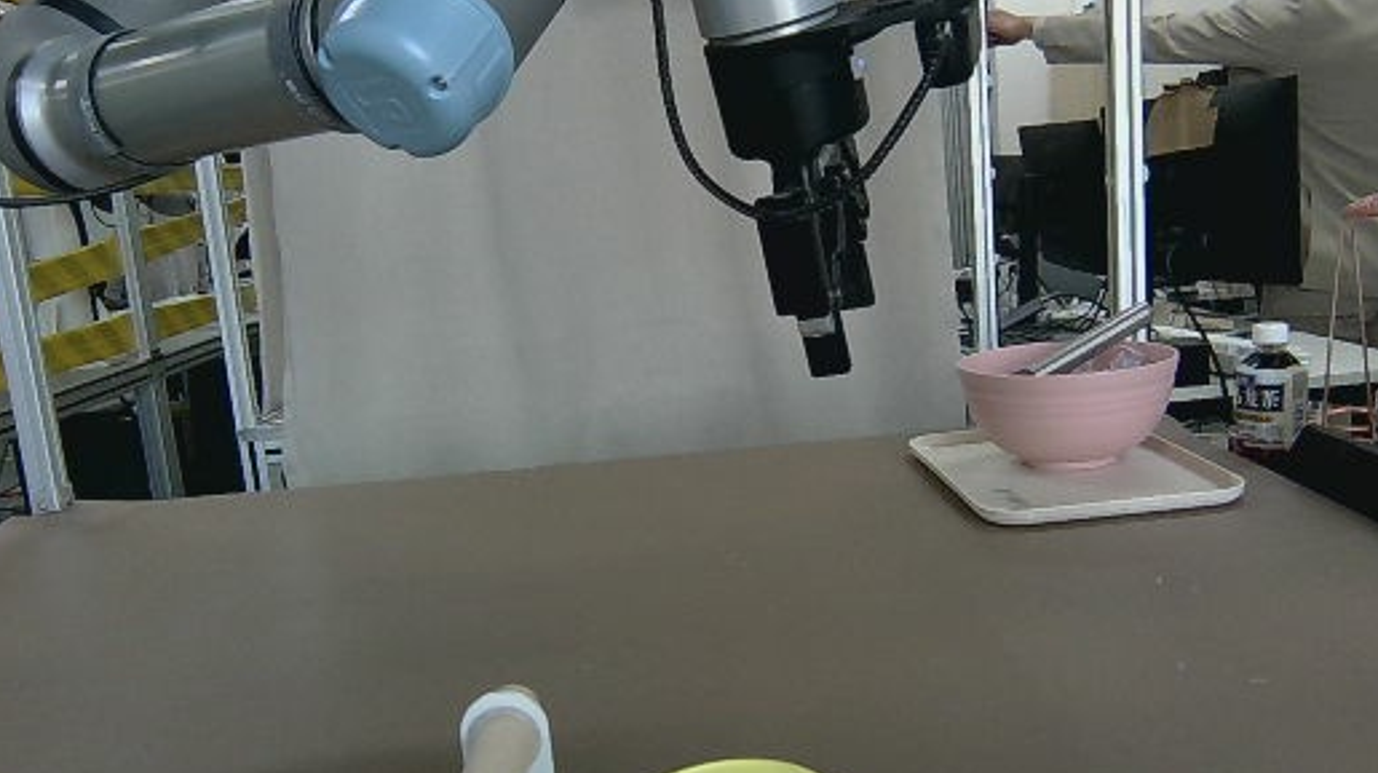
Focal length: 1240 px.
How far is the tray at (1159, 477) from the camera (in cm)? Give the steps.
Real size ≈ 25.0 cm
Edge pixels: (936, 476), (1241, 484)
Size in pixels = sqrt((1241 - 936)^2 + (484 - 476)^2) = 305 px
Depth = focal length * real size / size in pixels = 1240 * 25.0 / 305 = 101.6 cm
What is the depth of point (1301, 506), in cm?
96.3
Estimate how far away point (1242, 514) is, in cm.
95.4
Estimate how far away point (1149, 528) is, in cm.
94.6
